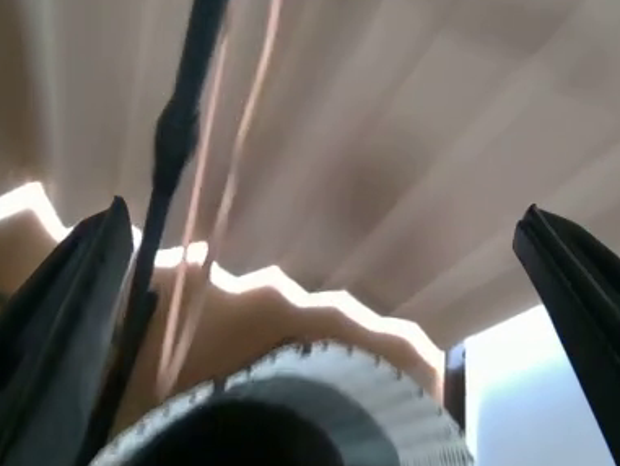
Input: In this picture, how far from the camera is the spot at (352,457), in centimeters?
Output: ~96 centimeters
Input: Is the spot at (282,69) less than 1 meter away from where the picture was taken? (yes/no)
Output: Yes
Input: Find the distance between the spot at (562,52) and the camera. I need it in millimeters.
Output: ~617 millimeters
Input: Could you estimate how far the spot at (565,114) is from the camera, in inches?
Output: ~28 inches
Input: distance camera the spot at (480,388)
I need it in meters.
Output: ~1.16 meters
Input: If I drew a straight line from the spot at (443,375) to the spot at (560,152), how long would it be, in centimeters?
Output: ~72 centimeters
